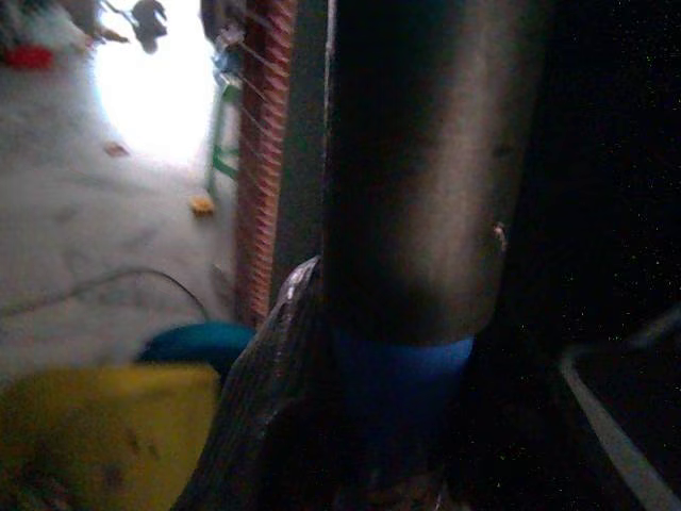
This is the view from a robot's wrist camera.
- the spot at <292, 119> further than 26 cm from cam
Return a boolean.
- True
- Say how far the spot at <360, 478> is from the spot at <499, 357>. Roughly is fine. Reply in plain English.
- My estimate is 3 cm.
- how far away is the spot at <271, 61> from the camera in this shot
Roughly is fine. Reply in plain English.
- Estimated at 58 cm.
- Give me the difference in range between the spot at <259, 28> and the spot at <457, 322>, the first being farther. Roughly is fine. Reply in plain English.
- My estimate is 53 cm.
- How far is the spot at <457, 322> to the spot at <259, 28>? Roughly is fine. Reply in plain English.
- I'd say 62 cm.
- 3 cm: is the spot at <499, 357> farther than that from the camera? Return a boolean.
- True
